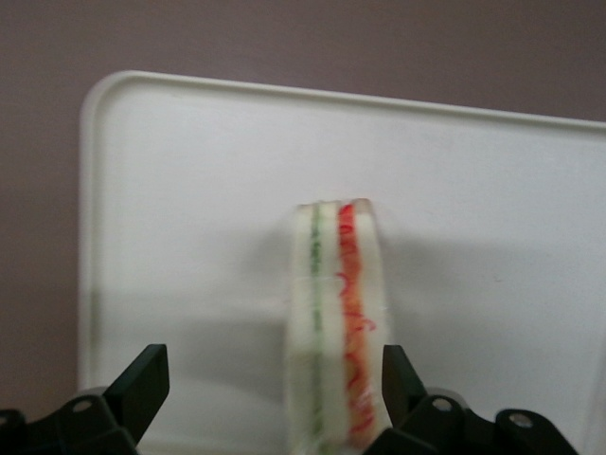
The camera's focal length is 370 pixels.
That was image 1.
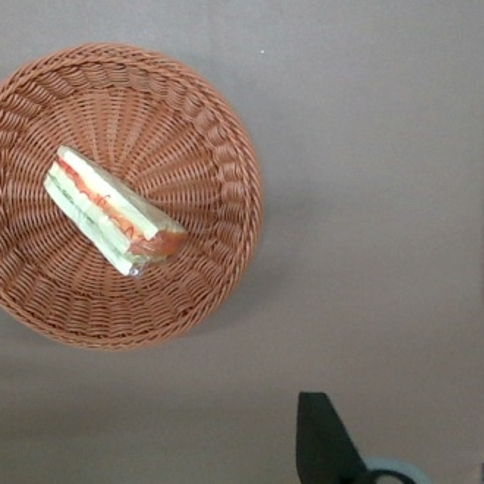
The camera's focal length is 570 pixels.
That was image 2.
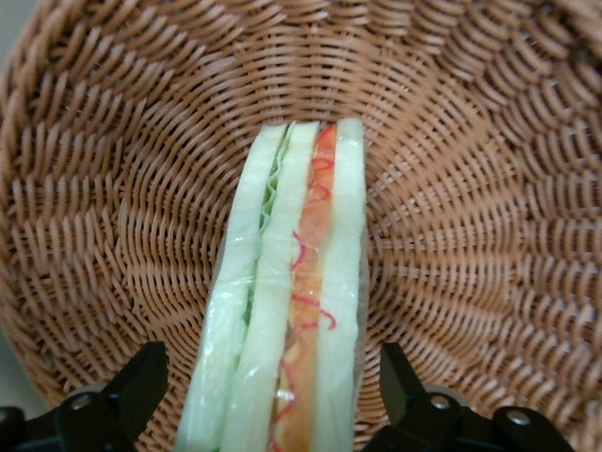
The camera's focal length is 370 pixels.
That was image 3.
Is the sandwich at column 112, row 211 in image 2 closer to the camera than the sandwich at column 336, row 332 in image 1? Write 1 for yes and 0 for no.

0

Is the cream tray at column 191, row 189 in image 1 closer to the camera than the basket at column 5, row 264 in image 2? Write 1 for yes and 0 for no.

1

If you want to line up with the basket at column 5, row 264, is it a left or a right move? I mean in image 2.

left

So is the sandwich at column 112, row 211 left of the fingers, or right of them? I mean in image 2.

left

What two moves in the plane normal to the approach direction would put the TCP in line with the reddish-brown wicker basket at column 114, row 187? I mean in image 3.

9.0 centimeters left, 6.9 centimeters up

